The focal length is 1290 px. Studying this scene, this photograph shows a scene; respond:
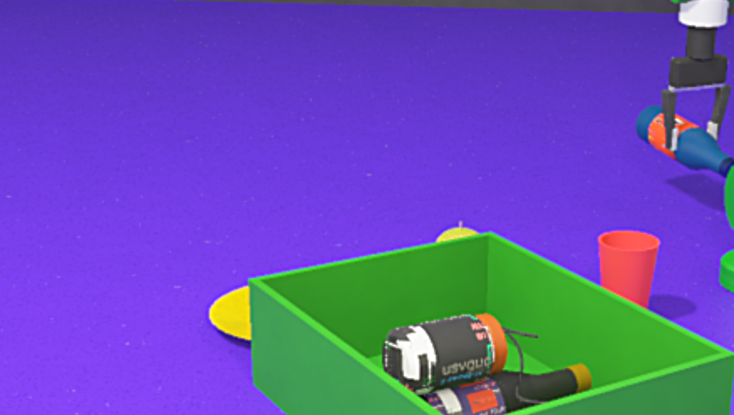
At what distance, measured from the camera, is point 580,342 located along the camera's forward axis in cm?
133.3

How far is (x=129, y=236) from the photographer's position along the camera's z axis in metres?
1.839

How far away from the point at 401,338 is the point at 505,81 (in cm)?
172.1

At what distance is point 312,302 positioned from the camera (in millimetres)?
1371

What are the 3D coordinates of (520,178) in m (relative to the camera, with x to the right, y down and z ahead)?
(0.251, -0.049, 2.104)

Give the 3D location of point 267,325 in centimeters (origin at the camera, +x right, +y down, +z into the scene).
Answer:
(-10.0, 12.0, 131.1)

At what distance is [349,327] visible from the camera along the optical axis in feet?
4.600

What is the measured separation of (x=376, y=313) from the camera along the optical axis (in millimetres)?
1414

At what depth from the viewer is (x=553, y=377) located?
1.267 m

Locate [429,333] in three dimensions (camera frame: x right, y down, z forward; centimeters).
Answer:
(5.7, 11.6, 117.6)

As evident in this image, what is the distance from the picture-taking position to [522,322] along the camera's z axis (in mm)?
1427

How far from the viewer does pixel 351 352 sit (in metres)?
1.156

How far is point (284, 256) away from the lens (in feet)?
5.751
